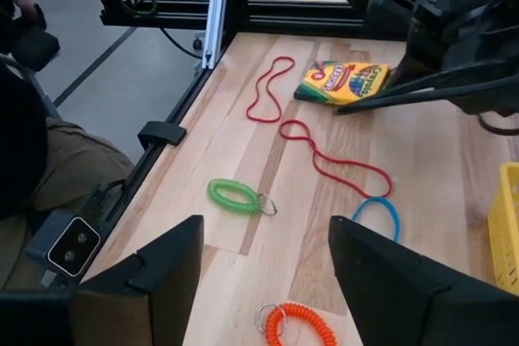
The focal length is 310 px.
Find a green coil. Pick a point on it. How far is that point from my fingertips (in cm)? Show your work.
Where the fingertips would meet: pixel (266, 227), depth ≈ 10.9 cm
Green coil: pixel (250, 208), depth ≈ 30.7 cm
Ahead = object depth - fingertip depth = 30.7 - 10.9 = 19.8 cm
Right of the fingertips ≈ 0.3 cm
Down from the fingertips ≈ 1.5 cm
Distance = sqrt(ahead^2 + right^2 + down^2) = sqrt(19.8^2 + 0.3^2 + 1.5^2) = 19.9 cm
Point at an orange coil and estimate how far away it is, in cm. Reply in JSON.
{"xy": [295, 310], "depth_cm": 24.4}
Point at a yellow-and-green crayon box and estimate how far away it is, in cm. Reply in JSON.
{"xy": [337, 83], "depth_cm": 39.0}
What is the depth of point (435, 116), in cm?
35.6
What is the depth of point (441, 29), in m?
0.262
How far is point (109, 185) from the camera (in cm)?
32.6
